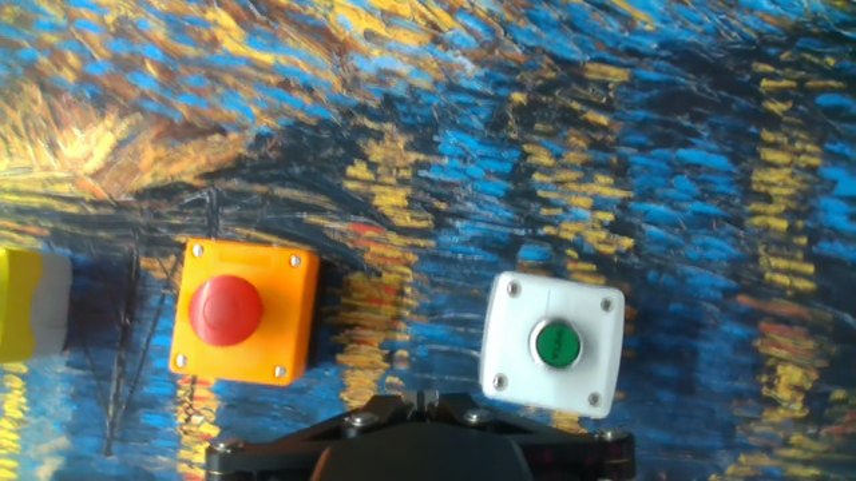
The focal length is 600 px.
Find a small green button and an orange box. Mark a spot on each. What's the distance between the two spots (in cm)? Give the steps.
Small green button: at (557, 342), depth ≈ 32.4 cm
Orange box: at (265, 360), depth ≈ 35.0 cm
Gap across the image ≈ 16.4 cm
Depth gap = 35.0 - 32.4 = 2.6 cm
Total distance = sqrt(gap across the image^2 + depth gap^2) = sqrt(16.4^2 + 2.6^2) = 16.6 cm
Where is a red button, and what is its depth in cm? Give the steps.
Position in the image: (228, 309)
Edge pixels: (199, 337), (251, 285)
Size in the image = sqrt((251 - 199)^2 + (337 - 285)^2) = 74 px
Physical size ≈ 3.9 cm
Distance from the camera = focal length * physical size / size in the image = 600 * 3.9 / 74 = 31.6 cm
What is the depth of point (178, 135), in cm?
43.1
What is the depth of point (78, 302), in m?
0.424
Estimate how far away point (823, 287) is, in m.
0.403
